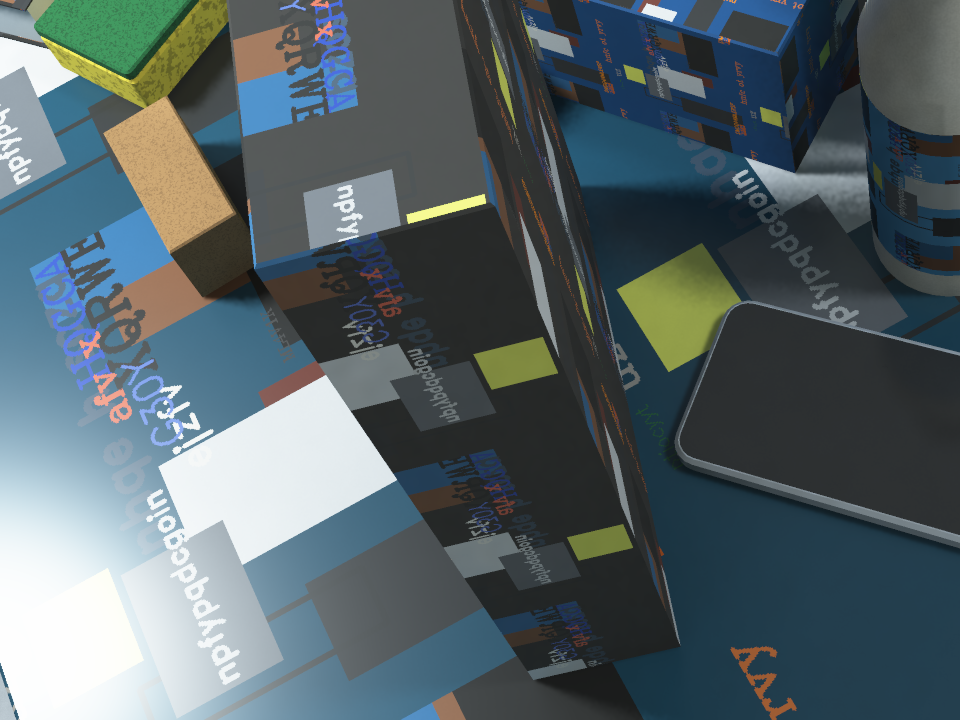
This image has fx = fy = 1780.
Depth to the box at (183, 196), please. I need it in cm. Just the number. 69.6
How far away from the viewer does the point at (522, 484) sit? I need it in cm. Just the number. 47.5
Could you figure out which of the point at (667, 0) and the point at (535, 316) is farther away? point at (667, 0)
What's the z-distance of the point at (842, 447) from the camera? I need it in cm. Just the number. 61.5
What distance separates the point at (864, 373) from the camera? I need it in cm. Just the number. 62.5
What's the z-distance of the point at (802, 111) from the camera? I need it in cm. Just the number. 65.9
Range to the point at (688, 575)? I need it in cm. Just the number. 61.5
